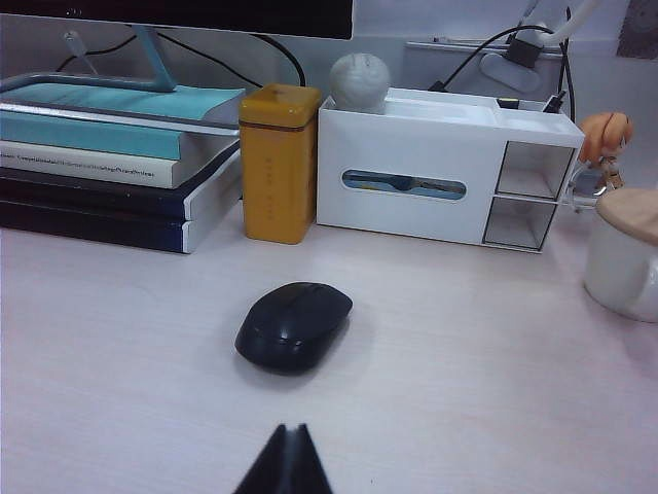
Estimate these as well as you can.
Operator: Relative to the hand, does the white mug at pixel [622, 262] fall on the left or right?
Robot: right
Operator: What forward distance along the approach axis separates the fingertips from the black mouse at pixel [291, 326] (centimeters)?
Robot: 17.0
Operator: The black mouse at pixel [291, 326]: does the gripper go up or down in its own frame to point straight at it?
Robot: down
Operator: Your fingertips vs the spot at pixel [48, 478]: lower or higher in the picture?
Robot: higher
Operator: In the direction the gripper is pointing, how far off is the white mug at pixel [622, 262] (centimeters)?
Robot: 24.3
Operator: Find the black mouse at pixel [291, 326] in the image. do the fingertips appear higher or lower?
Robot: lower
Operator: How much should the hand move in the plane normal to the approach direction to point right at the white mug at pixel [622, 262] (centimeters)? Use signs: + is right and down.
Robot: 22.5, 11.8
